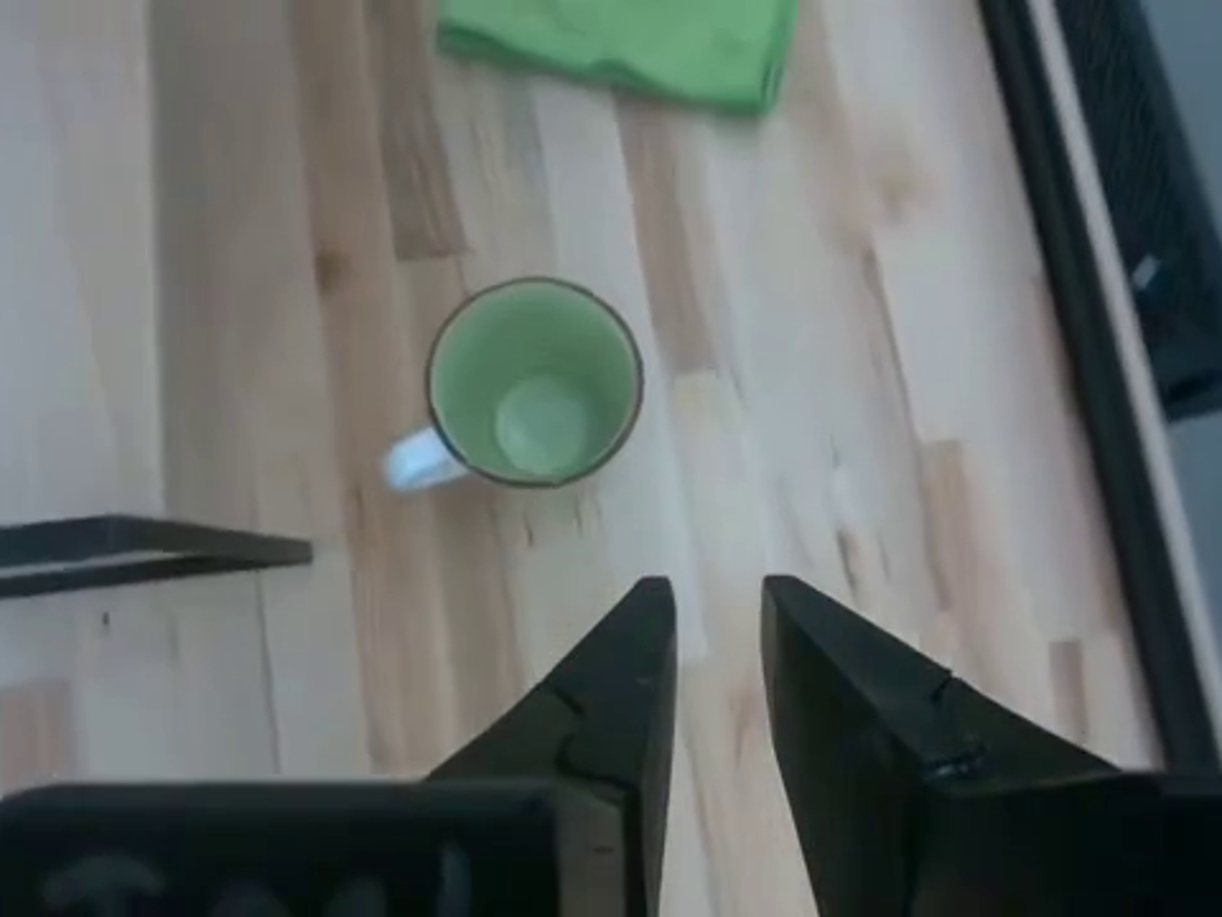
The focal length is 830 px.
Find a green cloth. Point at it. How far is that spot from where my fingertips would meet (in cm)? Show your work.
Where the fingertips would meet: pixel (716, 603), depth ~ 10.9 cm
Green cloth: pixel (688, 49), depth ~ 46.0 cm
Ahead = object depth - fingertip depth = 46.0 - 10.9 = 35.1 cm
Right of the fingertips ~ 1.9 cm
Down from the fingertips ~ -24.9 cm
Straight-line distance = sqrt(ahead**2 + right**2 + down**2) = sqrt(35.1**2 + 1.9**2 + (-24.9)**2) = 43.1 cm
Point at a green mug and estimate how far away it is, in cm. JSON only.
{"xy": [535, 373], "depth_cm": 42.5}
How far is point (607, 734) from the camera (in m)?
0.07
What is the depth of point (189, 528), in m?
0.29
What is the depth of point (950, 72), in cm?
48.2
